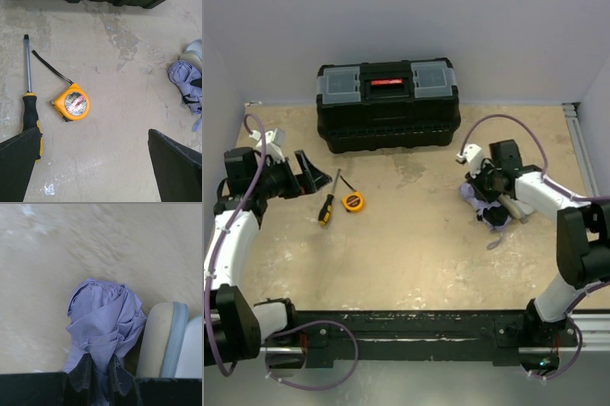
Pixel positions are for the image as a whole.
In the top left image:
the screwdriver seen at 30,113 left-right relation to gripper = left
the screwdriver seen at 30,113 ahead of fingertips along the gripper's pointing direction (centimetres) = 8.5
